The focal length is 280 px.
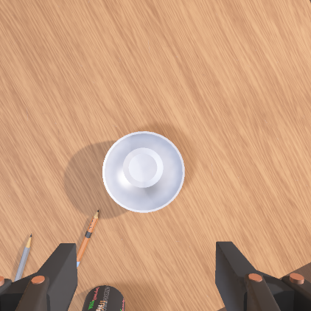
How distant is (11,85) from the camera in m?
0.417

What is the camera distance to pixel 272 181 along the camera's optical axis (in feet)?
1.516

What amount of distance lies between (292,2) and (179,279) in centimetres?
46.7

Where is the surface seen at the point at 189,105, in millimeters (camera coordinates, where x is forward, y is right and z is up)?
(439, 52, 79)

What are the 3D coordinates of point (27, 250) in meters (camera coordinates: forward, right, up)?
(0.439, -0.202, -0.149)

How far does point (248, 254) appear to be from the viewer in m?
0.474

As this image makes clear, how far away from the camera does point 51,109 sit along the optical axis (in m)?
0.425

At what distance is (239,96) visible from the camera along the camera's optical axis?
44.3 centimetres

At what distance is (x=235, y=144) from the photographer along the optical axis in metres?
0.451

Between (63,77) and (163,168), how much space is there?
207 millimetres

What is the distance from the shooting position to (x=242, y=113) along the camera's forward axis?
0.446 metres

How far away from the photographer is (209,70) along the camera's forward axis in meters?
0.435

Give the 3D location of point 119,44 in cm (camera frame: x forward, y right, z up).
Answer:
(42.1, -5.5, 16.8)

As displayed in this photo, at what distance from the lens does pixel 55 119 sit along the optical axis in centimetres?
42.7
